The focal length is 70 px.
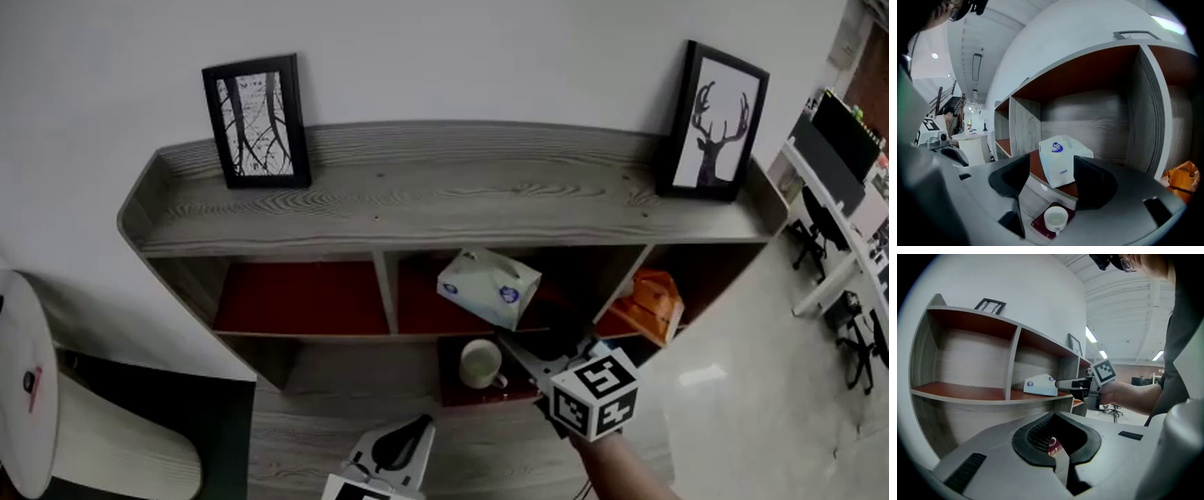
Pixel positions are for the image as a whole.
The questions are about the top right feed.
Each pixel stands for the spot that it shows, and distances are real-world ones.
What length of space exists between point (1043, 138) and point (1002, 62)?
177.2 cm

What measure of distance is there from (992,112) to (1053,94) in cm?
155.2

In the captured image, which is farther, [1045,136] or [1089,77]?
[1045,136]

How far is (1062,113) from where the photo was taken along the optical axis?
0.24 metres

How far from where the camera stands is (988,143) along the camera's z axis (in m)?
1.58

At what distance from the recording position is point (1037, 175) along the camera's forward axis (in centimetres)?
13.2

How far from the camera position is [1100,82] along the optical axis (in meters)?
0.13

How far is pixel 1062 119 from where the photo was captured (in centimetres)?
24.3

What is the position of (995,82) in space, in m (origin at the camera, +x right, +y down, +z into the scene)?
(-1.276, -0.924, 1.315)

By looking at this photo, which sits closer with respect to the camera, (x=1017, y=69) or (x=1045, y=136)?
(x=1045, y=136)

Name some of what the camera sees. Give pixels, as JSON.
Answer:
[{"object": "mat", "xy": [1041, 226]}]

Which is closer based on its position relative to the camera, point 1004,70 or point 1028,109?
point 1028,109

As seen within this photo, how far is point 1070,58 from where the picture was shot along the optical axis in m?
0.08

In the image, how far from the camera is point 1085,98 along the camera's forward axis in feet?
0.63

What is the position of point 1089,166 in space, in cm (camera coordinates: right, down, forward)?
(4.0, 4.5, 6.1)

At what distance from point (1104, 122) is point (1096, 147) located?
0.230ft

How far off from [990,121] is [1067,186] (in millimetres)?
1743

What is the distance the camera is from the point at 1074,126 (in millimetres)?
215
